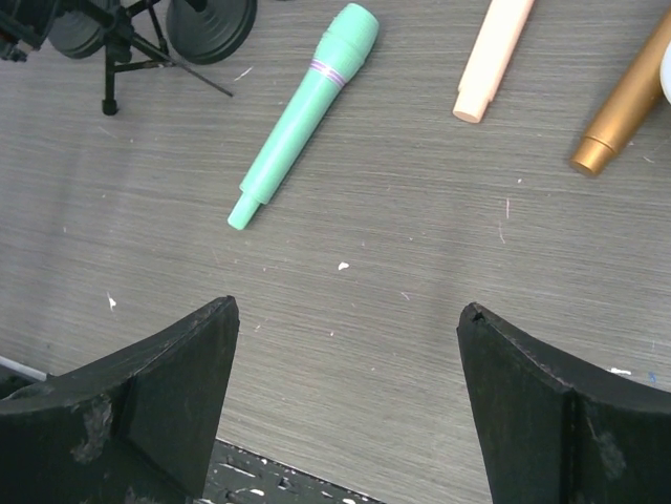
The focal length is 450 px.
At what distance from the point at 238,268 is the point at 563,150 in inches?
12.48

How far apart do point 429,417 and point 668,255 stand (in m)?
0.223

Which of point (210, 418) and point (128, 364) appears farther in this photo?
point (210, 418)

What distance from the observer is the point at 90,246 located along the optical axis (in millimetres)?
542

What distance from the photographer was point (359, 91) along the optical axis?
17.27 inches

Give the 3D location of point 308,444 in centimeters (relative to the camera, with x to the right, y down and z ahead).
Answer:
(-2.4, 17.5, 41.0)

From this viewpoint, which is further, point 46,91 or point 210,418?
point 46,91

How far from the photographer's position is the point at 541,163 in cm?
36.8

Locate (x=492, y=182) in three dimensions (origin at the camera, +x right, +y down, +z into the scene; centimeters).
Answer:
(13.4, -5.9, 38.1)

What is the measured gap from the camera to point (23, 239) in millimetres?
586

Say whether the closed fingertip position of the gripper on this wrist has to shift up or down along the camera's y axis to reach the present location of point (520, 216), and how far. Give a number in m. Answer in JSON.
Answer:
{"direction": "up", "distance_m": 0.049}

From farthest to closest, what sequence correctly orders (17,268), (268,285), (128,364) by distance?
(17,268) → (268,285) → (128,364)

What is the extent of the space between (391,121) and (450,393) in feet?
0.814

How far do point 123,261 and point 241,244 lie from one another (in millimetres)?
155

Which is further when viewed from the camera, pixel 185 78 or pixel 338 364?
pixel 185 78

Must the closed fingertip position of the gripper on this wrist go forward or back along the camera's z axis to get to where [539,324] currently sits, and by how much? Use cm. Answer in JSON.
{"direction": "forward", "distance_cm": 20.4}

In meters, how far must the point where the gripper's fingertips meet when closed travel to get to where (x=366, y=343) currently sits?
0.263

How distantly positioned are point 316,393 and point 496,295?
0.183 meters

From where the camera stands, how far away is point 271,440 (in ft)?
1.393

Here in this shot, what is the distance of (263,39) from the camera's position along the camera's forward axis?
19.23 inches

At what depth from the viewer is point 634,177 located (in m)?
0.341

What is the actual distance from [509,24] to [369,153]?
0.157m

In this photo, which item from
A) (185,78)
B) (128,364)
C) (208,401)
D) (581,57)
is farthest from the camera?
(185,78)

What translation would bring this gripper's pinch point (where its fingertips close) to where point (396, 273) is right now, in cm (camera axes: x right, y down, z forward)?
(5.1, -0.1, 25.3)

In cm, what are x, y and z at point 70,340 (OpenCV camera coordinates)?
(-30.6, 10.3, 53.4)

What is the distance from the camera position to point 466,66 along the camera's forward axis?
403 mm

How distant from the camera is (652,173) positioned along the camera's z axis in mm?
336
